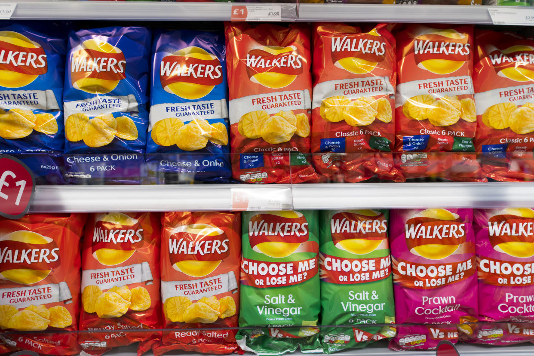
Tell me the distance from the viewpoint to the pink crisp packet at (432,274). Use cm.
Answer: 68.7
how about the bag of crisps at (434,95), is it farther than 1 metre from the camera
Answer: No
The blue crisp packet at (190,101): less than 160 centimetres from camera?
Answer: Yes
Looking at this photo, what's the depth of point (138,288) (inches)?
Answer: 26.6
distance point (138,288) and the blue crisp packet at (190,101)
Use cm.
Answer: 35.7
